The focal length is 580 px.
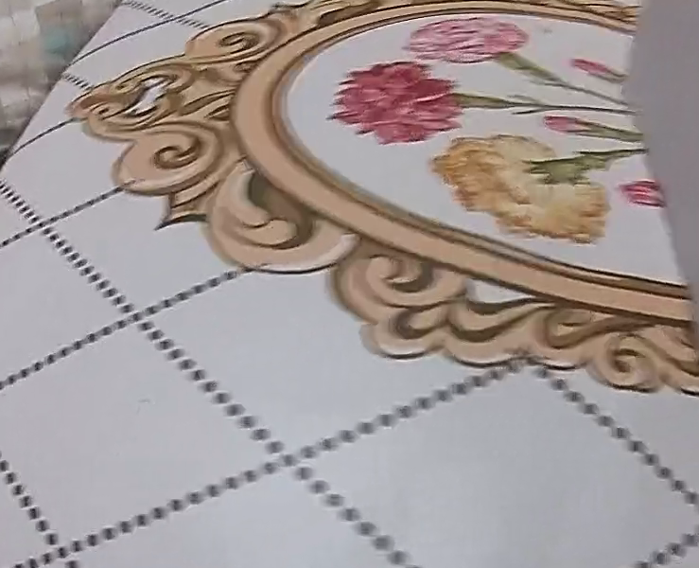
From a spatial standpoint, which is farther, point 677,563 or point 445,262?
point 445,262

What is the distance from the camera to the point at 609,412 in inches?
5.09

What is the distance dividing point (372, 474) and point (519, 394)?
0.134 feet

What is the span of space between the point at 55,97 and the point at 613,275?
0.24 m

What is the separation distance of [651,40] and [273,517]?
186 millimetres

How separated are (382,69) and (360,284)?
10.1 cm

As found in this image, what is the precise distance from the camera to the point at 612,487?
0.12 metres

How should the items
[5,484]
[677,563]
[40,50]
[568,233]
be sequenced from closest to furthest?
[677,563]
[5,484]
[568,233]
[40,50]

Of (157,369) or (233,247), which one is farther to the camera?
(233,247)

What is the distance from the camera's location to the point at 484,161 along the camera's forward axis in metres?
0.18

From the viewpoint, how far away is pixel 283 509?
123 mm

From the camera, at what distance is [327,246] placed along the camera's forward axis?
164 mm

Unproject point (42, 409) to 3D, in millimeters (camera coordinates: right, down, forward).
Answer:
(-86, 31, 144)

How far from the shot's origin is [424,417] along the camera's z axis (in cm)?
13.2

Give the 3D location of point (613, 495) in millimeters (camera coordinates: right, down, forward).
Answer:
(62, 45, 118)

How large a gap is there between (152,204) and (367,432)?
10.5 cm

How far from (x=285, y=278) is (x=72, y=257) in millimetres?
74

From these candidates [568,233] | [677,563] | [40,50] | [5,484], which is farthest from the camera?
[40,50]

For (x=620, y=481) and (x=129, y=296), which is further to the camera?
(x=129, y=296)

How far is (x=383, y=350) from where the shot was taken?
14.4 cm

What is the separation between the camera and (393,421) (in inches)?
5.22

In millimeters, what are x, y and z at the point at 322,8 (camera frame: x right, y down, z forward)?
(-11, -129, 247)

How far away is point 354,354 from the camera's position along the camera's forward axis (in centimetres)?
14.4
